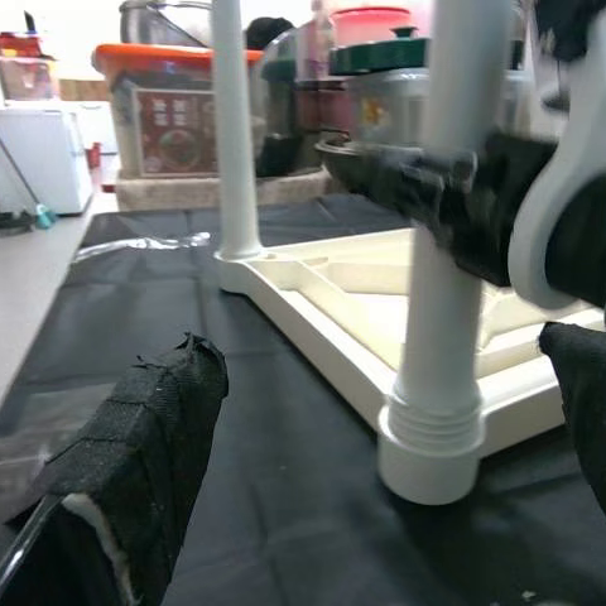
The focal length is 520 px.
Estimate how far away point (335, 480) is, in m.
0.277
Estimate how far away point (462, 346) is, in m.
0.222
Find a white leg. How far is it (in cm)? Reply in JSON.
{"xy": [240, 245], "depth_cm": 51.5}
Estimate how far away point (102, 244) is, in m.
0.680
